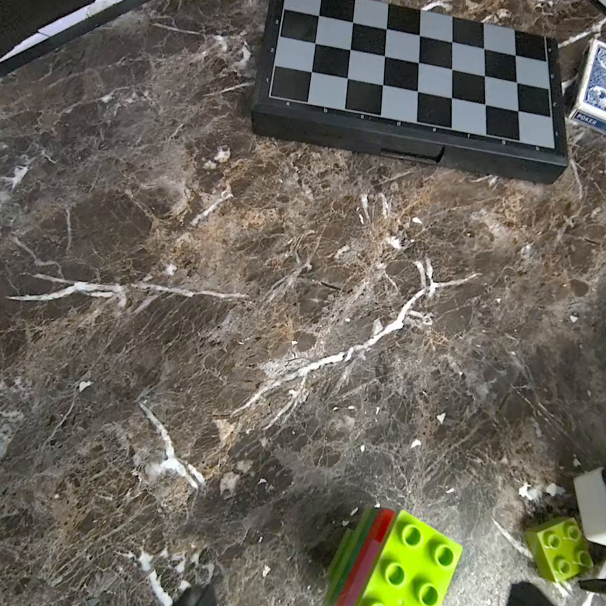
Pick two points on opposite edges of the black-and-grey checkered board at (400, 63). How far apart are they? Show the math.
Physical span ~ 25.6 cm
Endpoints: (278, 39), (550, 93)
Span in pixels = sqrt((550 - 278)**2 + (93 - 39)**2) = 277 px
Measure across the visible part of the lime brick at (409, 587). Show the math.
Physical span ~ 3.1 cm
Endpoints: (371, 571), (442, 602)
Span in pixels = sqrt((442 - 371)**2 + (602 - 571)**2) = 77 px
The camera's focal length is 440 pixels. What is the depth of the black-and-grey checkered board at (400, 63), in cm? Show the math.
Depth = focal length * physical span / span in pixels = 440 * 25.6 / 277 = 40.7 cm
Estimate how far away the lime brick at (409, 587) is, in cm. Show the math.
Depth = focal length * physical span / span in pixels = 440 * 3.1 / 77 = 17.7 cm
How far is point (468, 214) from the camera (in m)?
0.398
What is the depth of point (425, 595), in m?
0.184
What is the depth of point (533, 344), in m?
0.370
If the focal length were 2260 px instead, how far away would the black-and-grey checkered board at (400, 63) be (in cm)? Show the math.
Depth = focal length * physical span / span in pixels = 2260 * 25.6 / 277 = 208.9 cm
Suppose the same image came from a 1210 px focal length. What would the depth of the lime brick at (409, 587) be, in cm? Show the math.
Depth = focal length * physical span / span in pixels = 1210 * 3.1 / 77 = 48.7 cm
